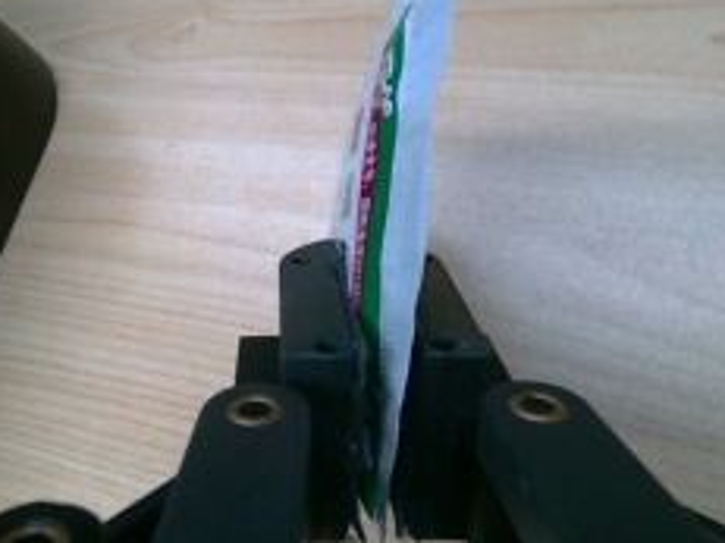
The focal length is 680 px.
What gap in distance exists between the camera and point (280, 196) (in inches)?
7.43

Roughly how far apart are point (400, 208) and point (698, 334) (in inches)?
3.55

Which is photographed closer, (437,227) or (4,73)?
(437,227)

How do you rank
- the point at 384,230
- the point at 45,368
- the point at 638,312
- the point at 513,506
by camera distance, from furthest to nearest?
the point at 45,368
the point at 638,312
the point at 384,230
the point at 513,506

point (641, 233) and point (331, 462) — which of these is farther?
point (641, 233)

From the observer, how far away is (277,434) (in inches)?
2.64

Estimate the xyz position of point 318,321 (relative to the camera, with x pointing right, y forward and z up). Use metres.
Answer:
(-0.006, 0.085, -0.006)

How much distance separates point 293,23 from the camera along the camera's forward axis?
21.0 centimetres

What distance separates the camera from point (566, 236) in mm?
161

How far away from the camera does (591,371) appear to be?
0.149 metres

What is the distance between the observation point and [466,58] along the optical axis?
18.6 cm

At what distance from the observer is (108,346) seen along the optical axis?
19.0cm

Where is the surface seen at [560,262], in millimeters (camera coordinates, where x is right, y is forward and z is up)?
(44, 159, 2)

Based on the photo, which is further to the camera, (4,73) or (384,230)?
(4,73)

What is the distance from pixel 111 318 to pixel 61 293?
22 millimetres

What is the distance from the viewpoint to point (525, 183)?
0.168m

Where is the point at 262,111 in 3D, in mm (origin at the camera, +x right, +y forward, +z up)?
(-30, 201, 48)

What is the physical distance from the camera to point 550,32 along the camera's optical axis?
0.180 m

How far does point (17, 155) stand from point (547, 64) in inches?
6.53

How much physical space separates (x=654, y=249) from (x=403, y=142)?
0.091 metres

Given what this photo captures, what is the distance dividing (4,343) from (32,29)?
0.423ft

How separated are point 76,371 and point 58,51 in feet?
0.418

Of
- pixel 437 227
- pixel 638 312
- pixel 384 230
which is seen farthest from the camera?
pixel 437 227
